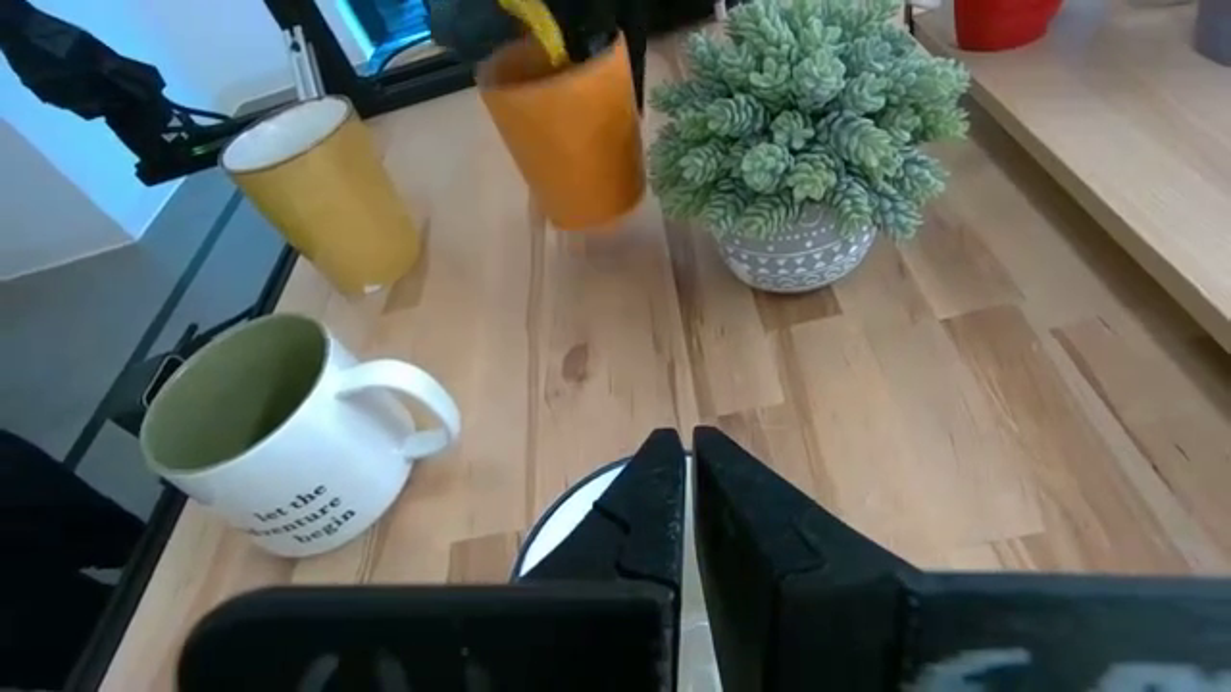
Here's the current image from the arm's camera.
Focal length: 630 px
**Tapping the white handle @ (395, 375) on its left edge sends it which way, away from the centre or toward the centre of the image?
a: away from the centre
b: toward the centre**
b

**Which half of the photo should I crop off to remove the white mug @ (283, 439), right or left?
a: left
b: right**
a

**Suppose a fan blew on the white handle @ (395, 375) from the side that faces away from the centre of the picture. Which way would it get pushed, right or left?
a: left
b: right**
b

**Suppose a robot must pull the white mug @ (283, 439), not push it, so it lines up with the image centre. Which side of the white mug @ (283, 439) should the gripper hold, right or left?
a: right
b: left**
a

